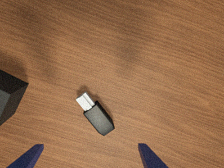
Identify the one closer to the camera: the spot at pixel (4, 24) or the spot at pixel (195, 77).

spot at pixel (4, 24)

What's the camera depth reading for the spot at pixel (84, 78)? Give it in cm. Number only.

16.6

Work out how far the spot at pixel (215, 81) is from the camera's viewpoint. Give it in cm. Number only.

17.8

